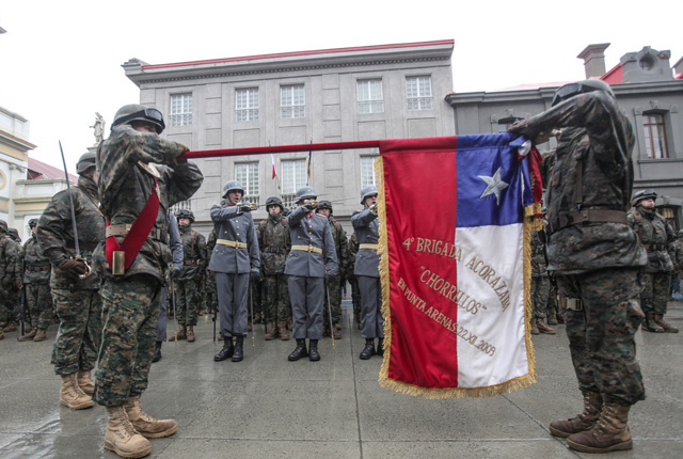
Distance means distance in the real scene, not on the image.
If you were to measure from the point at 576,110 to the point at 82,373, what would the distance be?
15.5 feet

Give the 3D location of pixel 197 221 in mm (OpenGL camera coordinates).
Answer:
(-6349, 354, -16531)

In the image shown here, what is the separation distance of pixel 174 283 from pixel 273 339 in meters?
2.09

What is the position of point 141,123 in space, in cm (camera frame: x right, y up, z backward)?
(-152, 80, -283)

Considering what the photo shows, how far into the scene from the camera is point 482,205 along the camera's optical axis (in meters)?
2.70

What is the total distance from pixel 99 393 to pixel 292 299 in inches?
110

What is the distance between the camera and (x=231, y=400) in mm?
3230

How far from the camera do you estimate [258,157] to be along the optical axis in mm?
16594

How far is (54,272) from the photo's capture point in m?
3.53

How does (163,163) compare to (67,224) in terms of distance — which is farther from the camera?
(67,224)

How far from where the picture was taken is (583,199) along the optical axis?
2.60 meters

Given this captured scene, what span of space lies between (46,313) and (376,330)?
20.4 ft

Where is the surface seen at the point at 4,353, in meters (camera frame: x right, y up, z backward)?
(-5.04, -1.86, -5.59)

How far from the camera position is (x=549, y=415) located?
283 centimetres

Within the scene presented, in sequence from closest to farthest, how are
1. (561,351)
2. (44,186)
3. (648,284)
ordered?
1. (561,351)
2. (648,284)
3. (44,186)

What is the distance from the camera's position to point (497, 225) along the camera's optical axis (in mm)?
2691

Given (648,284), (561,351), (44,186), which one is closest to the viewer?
(561,351)

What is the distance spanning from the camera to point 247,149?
2.52 m

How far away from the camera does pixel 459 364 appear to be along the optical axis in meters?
2.54

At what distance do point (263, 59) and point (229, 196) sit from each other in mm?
13898

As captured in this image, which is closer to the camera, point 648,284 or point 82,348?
point 82,348

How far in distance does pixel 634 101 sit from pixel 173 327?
65.4ft

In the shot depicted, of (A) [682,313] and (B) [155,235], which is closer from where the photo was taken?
(B) [155,235]
